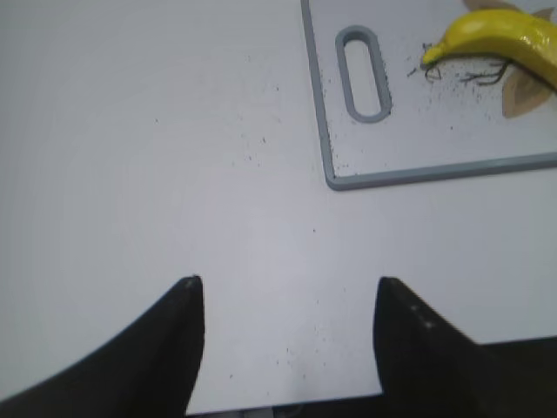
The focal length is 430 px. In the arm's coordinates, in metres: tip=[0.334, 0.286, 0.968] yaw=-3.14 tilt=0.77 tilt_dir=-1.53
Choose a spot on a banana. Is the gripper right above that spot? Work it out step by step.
Banana: at (515, 35)
Where the gripper would land: (295, 357)
Error right in the picture ≈ 0.188 m
Error up in the picture ≈ 0.257 m
Picture right, in the arm's axes = (cos(yaw), sin(yaw)) = (cos(-3.14), sin(-3.14)) = (-1.000, -0.002)
Picture up, in the arm's axes = (-sin(yaw), cos(yaw)) = (0.002, -1.000)
Move = error right · picture right + error up · picture up = 0.188 · (-1.000, -0.002) + 0.257 · (0.002, -1.000) = (-0.187, -0.257) m
New position = tip + move = (0.334, 0.286) + (-0.187, -0.257) = (0.147, 0.029) m
Distance to move = √((-0.187)² + (-0.257)²) = 0.318 m
Lined up (within 0.02 m)? 0.318 ≥ 0.02, so no
